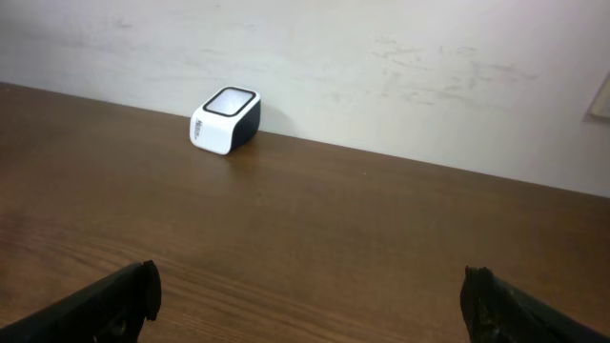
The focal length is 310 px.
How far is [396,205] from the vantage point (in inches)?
18.14

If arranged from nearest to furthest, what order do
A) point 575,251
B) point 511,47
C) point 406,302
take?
point 406,302, point 575,251, point 511,47

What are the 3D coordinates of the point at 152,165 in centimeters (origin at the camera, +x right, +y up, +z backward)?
(-23.9, 0.8, -49.0)

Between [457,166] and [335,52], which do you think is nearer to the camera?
[335,52]

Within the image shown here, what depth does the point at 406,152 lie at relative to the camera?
1.986 ft

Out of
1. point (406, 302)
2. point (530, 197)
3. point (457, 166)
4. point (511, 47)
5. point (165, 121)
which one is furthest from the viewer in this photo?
point (165, 121)

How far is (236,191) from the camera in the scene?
0.45m

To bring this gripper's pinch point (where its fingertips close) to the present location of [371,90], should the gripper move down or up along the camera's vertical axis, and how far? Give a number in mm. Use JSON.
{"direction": "up", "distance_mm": 182}

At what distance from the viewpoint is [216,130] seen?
52.7cm

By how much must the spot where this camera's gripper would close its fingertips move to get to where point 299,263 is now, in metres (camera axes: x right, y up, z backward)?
(-0.003, -0.067, -0.243)

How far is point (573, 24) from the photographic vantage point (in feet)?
1.48

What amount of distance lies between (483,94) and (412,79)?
0.12m

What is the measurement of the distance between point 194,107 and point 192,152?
17.5 centimetres

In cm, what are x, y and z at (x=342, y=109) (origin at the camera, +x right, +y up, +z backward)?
(7.8, 11.8, -59.5)

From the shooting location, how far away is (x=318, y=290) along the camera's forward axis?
0.31 metres

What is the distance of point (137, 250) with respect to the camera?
0.33m

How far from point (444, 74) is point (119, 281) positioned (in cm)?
56.3

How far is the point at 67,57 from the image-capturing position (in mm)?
694

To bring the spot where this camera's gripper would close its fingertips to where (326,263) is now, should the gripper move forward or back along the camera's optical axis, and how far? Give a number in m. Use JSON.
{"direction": "forward", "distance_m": 0.247}

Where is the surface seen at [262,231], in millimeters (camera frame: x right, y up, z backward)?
(-49, -75, -380)

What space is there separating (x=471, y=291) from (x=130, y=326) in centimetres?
9.7

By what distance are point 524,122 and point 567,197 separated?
0.15 meters

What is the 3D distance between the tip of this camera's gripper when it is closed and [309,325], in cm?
20.7

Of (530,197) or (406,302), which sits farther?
(530,197)

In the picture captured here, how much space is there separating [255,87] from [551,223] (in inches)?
21.67

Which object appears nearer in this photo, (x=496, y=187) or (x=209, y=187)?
(x=209, y=187)

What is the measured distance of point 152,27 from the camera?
612 mm
